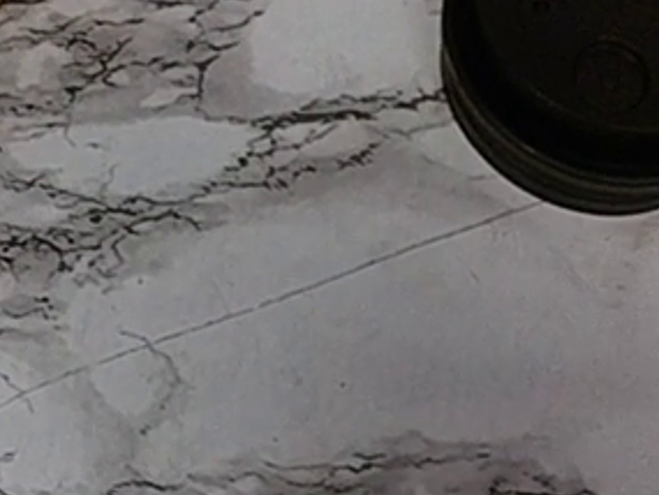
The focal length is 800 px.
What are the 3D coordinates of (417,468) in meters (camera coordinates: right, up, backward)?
(0.022, -0.055, -0.193)

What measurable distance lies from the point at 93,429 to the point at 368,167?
0.337 feet

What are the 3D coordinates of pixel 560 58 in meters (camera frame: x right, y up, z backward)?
(0.055, 0.045, -0.181)

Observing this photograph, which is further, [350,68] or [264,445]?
[350,68]

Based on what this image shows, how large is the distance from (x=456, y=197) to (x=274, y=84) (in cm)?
6.2

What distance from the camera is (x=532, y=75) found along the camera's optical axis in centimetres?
18.2

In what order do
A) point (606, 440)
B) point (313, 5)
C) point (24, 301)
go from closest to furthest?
point (606, 440)
point (24, 301)
point (313, 5)

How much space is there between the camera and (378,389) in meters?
0.200

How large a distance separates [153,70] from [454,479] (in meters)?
0.146

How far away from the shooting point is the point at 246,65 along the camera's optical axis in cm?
23.2

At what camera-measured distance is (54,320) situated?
21.1cm

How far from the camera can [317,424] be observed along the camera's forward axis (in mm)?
198

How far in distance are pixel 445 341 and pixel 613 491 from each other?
59 mm

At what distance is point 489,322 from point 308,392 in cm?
5.0

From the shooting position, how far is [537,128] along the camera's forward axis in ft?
0.613

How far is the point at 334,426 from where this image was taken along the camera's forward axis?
0.198 metres

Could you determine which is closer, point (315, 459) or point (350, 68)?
point (315, 459)

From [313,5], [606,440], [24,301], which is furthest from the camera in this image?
[313,5]

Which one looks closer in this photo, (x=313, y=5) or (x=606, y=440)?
(x=606, y=440)

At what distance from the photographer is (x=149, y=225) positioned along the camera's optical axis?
0.717 ft

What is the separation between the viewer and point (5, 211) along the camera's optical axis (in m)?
0.223

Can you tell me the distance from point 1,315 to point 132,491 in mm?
64

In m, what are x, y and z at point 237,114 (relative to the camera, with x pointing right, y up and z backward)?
(-0.026, 0.038, -0.227)
